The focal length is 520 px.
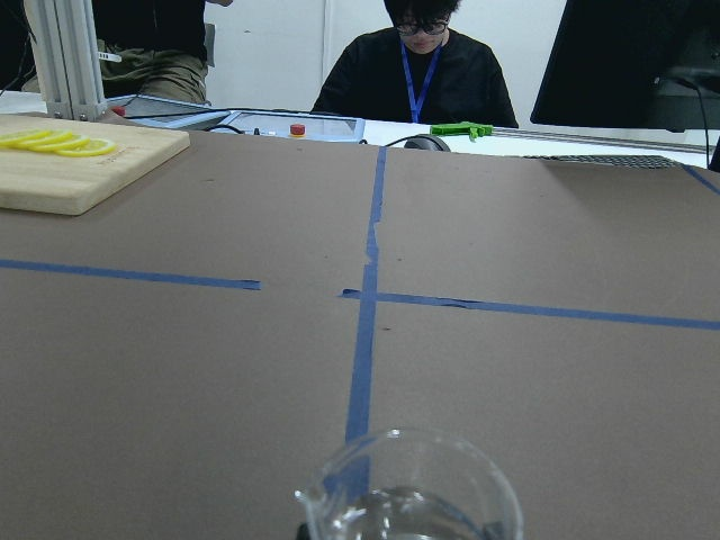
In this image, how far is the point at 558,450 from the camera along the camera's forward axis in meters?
0.233

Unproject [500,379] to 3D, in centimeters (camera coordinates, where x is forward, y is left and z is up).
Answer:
(27.5, -7.3, -5.9)

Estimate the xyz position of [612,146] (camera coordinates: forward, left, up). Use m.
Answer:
(1.272, -0.615, 0.297)

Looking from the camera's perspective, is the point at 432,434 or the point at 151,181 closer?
the point at 432,434

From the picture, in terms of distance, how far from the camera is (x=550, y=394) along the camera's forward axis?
26.8 centimetres

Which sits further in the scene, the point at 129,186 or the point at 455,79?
the point at 455,79

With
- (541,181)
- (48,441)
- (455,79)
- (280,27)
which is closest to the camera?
(48,441)

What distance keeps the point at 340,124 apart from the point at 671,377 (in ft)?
3.131

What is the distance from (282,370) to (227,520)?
88mm

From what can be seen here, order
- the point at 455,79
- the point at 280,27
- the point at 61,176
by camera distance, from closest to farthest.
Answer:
the point at 61,176 → the point at 455,79 → the point at 280,27

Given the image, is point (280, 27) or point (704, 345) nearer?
point (704, 345)

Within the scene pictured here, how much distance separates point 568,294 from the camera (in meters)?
0.366

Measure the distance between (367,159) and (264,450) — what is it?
473mm

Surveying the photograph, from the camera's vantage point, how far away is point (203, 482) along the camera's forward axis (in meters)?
0.204

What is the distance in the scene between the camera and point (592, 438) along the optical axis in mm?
242

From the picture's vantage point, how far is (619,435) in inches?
9.62

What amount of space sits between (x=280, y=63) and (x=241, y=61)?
18.8 cm

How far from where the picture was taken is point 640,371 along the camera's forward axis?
0.953 feet

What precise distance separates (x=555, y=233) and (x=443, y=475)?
12.32 inches

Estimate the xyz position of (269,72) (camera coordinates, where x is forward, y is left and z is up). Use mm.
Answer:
(2492, 440, 938)

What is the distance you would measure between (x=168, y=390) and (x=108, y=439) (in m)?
0.035

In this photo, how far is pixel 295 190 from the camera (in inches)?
20.45

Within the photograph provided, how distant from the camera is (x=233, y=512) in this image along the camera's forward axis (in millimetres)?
193
